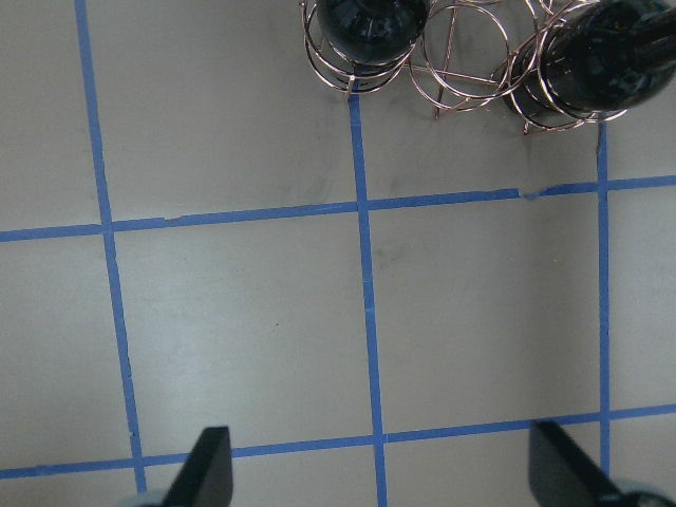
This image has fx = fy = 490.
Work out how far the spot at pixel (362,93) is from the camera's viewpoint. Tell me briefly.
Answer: Its depth is about 42.2 cm.
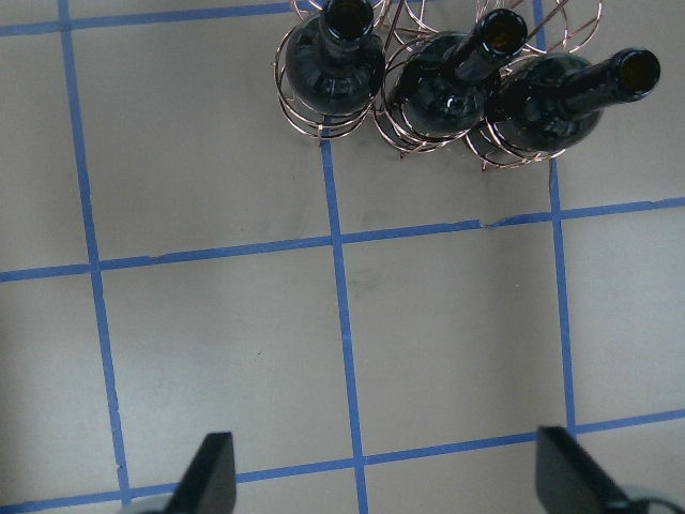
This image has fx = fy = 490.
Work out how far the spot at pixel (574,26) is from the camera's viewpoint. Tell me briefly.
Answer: Its depth is about 52.4 cm.
